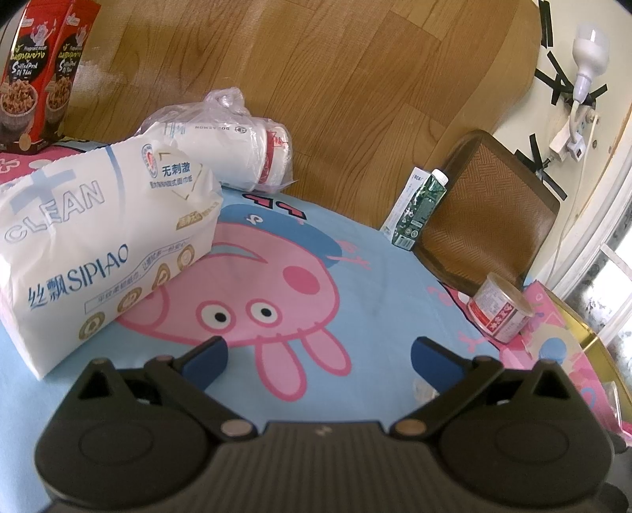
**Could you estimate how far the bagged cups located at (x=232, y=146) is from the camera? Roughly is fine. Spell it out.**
Twenty-seven centimetres

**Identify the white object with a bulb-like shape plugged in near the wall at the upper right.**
It looks like a light bulb in a socket with a white cord.

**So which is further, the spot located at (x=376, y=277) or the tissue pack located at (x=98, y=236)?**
The spot located at (x=376, y=277)

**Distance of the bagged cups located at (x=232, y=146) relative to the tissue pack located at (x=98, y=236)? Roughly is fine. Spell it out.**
Twenty-one centimetres

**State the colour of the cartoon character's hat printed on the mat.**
The hat is blue.

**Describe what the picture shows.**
A dark two-fingered gripper faces a blue cartoon-print mat on a wood-look floor, with a white soft pack, a bag of cups, a small carton, a tub and a red box lying around.

